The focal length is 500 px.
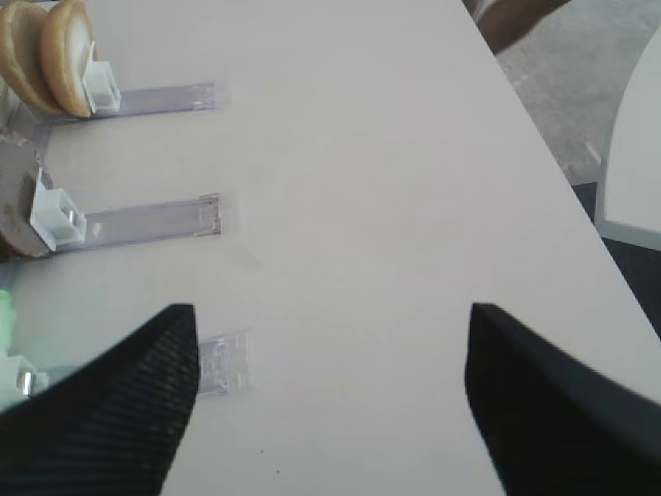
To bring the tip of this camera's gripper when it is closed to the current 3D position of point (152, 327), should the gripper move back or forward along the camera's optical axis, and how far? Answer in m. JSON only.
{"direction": "back", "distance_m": 0.019}

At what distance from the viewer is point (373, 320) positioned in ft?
1.13

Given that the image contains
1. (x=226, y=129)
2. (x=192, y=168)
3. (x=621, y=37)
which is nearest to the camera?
(x=192, y=168)

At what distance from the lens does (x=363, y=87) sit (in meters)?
0.49

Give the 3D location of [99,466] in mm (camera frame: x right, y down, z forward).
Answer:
(-34, 34, 74)

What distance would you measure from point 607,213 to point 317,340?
315 mm

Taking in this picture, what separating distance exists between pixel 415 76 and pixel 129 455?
0.48 m

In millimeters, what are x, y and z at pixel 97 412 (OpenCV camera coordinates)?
(-34, 26, 74)

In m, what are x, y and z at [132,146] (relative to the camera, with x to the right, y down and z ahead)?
(-0.176, -0.075, 0.444)

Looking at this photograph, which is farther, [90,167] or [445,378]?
[90,167]

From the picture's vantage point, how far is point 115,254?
0.38 metres

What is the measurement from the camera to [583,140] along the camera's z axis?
5.037 ft

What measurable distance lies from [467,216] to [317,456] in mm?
211

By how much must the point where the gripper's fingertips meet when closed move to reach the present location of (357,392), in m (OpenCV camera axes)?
(0.016, 0.075, 0.192)

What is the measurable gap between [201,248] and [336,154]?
142 millimetres

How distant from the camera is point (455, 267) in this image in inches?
14.57

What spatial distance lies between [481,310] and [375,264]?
0.848 feet

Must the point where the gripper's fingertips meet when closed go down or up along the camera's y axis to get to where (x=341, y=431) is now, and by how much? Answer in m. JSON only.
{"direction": "down", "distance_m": 0.094}

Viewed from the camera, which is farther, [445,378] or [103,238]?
[103,238]

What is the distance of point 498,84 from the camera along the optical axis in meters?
0.50

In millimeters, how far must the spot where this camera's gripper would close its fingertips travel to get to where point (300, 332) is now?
222

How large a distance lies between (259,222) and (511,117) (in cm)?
25.5

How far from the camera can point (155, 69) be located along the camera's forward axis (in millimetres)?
509

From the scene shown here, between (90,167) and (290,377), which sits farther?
(90,167)

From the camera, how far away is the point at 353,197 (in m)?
0.41

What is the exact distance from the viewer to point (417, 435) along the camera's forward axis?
0.30m

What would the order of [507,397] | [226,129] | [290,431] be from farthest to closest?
[226,129] > [290,431] > [507,397]
